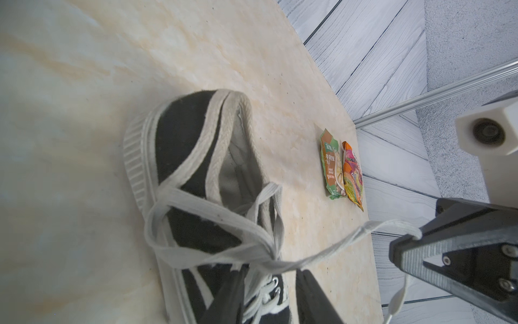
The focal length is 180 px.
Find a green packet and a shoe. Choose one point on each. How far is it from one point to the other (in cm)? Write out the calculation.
Green packet: at (330, 151), depth ~ 41.7 cm
Shoe: at (193, 162), depth ~ 9.8 cm
Offset across the image ~ 19.2 cm
Depth offset = 41.7 - 9.8 = 31.9 cm
Distance = sqrt(offset across the image**2 + depth offset**2) = sqrt(19.2**2 + 31.9**2) = 37.2 cm
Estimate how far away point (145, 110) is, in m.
0.142
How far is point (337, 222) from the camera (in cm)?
40.7
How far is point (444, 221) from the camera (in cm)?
13.3
